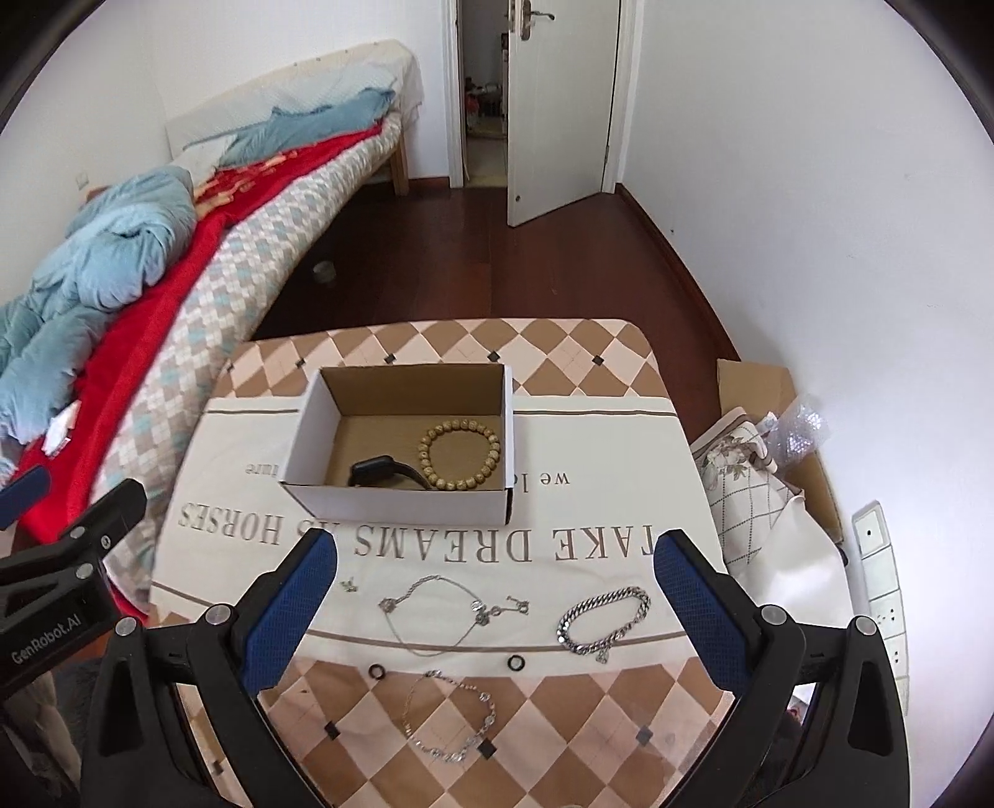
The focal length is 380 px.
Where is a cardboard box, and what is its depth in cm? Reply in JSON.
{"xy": [357, 413], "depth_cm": 38.1}
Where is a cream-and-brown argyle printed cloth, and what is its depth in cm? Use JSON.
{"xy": [606, 739], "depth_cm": 20.7}
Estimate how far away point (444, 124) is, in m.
1.55
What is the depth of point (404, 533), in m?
0.31
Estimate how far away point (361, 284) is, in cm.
129.7
